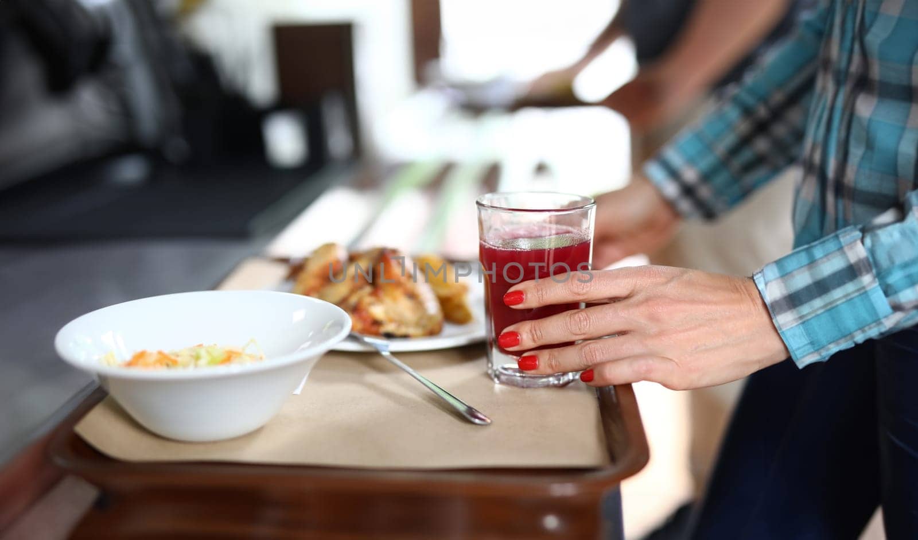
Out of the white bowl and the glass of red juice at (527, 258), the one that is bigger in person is the white bowl.
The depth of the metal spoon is 700 millimetres.
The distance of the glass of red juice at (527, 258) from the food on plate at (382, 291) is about 120 millimetres.
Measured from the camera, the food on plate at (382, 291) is 793 millimetres away.
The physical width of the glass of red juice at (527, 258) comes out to 66 millimetres.
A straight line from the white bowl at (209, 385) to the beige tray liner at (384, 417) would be 108 millimetres long.
